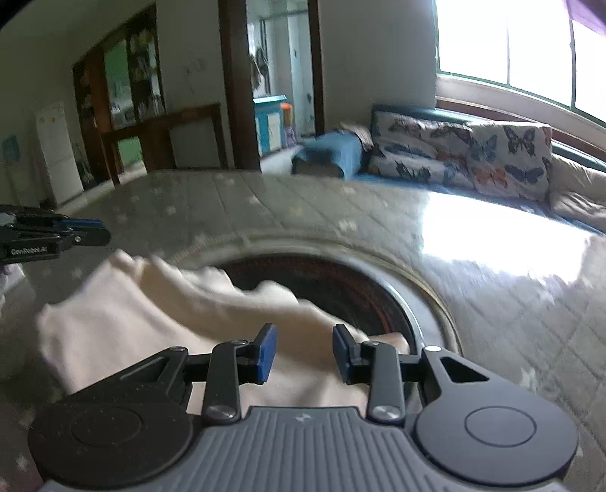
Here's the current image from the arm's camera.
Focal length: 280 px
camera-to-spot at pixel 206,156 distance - 2.47m
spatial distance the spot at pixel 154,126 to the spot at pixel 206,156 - 0.83m
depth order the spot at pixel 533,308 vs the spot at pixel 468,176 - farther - The spot at pixel 468,176
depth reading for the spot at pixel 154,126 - 1.65m
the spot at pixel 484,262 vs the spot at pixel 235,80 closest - The spot at pixel 484,262
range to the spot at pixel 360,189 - 0.44m
